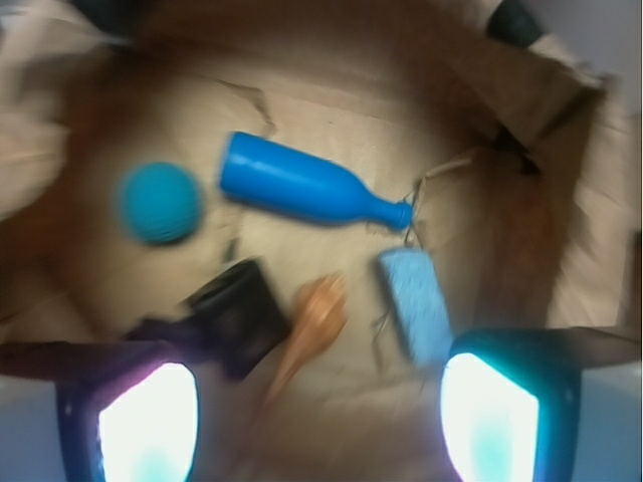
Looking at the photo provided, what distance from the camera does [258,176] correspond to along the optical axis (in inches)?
6.45

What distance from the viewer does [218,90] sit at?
0.626 feet

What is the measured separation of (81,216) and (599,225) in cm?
23.9

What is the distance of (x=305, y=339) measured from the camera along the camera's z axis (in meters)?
0.17

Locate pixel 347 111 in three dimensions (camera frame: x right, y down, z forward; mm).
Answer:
(25, -81, 199)

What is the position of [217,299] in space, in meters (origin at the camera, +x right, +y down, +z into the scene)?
(-0.043, 0.026, 0.160)

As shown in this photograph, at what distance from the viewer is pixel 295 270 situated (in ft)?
0.65

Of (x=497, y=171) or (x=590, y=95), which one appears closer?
(x=590, y=95)

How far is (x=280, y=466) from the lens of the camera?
191 millimetres

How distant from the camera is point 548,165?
0.477 ft

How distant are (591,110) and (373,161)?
0.11 meters

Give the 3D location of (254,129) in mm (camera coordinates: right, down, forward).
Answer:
(-30, -69, 193)

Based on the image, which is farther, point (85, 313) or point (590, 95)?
point (85, 313)

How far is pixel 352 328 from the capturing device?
20.0cm

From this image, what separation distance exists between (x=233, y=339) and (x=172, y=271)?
0.06 m

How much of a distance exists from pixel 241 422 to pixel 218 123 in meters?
0.17

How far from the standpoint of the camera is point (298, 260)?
7.77 inches

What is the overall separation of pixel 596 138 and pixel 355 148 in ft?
0.39

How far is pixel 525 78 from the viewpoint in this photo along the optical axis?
13.2 centimetres

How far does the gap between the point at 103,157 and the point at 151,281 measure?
0.07 m

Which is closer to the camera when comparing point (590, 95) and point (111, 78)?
point (590, 95)
